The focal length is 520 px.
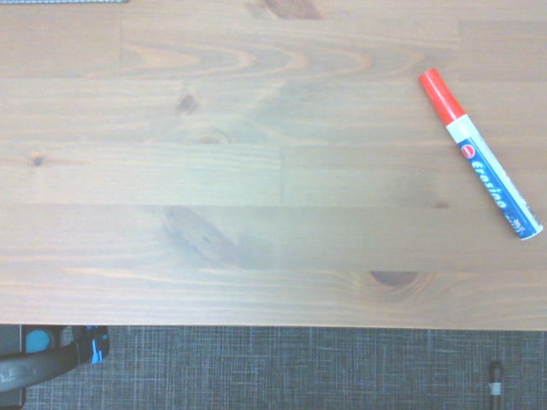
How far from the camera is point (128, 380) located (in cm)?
101.5

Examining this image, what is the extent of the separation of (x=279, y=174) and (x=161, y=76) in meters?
0.109

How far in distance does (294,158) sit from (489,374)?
84.8cm

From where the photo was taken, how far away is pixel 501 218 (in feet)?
1.203

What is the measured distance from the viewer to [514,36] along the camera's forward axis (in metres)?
0.370

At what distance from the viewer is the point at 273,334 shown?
1019 mm

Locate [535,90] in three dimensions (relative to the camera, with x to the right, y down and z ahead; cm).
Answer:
(18.5, -8.2, 36.9)

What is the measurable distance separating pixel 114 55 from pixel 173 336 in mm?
746

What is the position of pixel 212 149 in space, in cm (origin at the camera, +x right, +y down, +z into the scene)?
(-4.3, -4.0, 36.9)

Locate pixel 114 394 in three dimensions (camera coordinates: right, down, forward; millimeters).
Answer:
(-308, 365, 1013)

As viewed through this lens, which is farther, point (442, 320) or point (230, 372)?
point (230, 372)

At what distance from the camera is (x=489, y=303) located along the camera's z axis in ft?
1.197

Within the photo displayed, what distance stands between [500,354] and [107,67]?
0.945 m

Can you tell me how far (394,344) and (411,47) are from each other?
76.8 centimetres

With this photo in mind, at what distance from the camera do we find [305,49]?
0.371 meters

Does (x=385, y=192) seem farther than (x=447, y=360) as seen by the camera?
No

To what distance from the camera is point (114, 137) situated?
371 millimetres

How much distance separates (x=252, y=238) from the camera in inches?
14.43

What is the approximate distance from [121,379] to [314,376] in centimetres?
37.6

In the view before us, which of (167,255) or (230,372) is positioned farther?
(230,372)

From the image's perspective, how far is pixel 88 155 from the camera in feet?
1.215
